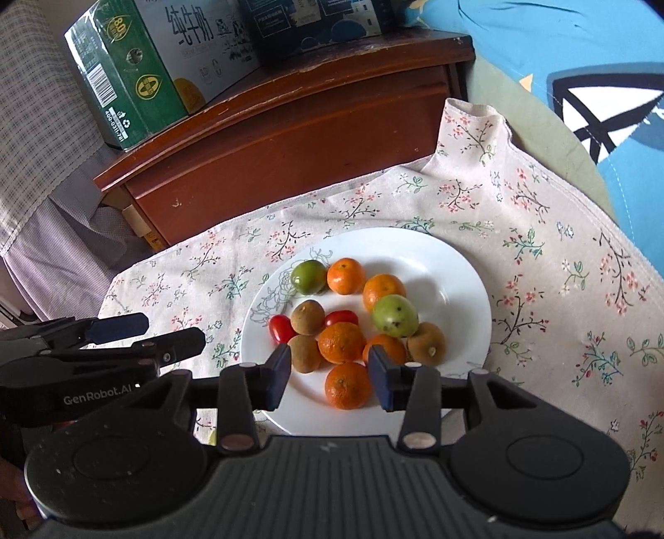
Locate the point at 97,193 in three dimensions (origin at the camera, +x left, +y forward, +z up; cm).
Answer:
(47.6, 49.3, 17.5)

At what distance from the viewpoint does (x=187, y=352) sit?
172mm

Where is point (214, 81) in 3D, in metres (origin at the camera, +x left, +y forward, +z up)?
(0.149, 0.328, 0.259)

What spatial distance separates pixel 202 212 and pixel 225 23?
322 millimetres

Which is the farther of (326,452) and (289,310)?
(289,310)

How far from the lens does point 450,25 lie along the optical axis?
0.246m

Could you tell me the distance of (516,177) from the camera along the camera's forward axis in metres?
0.220

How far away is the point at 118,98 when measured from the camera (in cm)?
24.9

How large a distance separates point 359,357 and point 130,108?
0.356m

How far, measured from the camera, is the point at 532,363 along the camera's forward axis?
0.176 metres

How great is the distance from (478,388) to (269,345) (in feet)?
0.664

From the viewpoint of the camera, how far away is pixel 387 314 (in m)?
0.196

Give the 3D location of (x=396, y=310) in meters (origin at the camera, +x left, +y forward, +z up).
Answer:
(-0.044, 0.193, -0.021)

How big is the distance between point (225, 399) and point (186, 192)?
36.2 centimetres

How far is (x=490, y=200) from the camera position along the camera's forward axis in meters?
0.289

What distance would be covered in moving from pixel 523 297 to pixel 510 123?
0.528 feet

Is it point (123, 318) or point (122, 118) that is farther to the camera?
point (122, 118)

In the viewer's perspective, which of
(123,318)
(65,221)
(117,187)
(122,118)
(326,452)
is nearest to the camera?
(326,452)

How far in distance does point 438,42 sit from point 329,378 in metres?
0.329

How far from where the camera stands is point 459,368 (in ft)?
0.618

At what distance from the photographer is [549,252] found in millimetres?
216

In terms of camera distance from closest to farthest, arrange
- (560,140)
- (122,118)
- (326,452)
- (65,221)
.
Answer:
(326,452) → (560,140) → (122,118) → (65,221)
